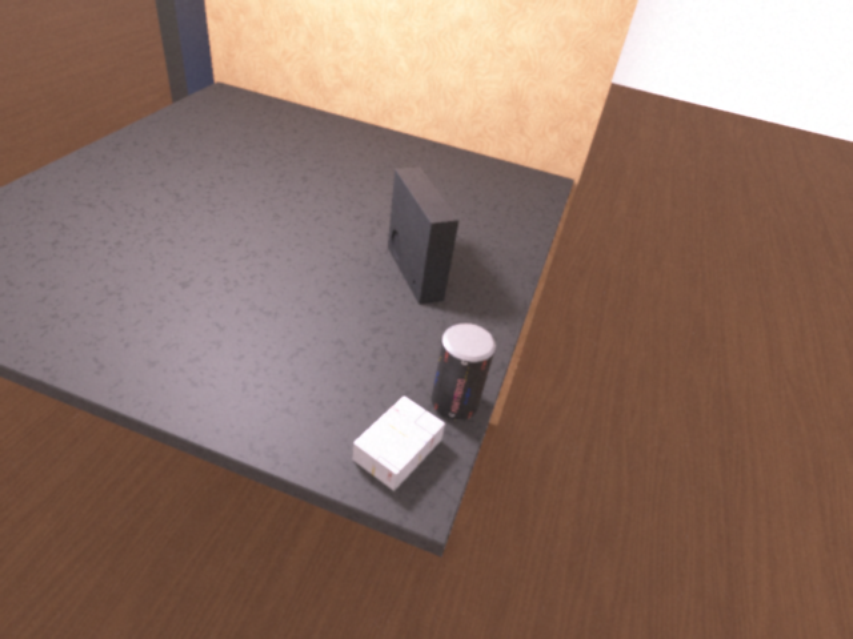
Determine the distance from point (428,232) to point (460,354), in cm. 24
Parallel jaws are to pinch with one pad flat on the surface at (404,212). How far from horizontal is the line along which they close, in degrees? 0
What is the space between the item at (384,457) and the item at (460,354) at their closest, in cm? 3
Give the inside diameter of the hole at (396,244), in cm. 5
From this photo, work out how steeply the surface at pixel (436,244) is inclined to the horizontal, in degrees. 90
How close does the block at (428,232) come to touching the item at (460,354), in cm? 18
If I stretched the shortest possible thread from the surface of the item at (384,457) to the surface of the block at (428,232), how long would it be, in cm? 23
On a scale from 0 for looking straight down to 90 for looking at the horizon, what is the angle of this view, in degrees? 49
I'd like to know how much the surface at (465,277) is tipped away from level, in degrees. 0
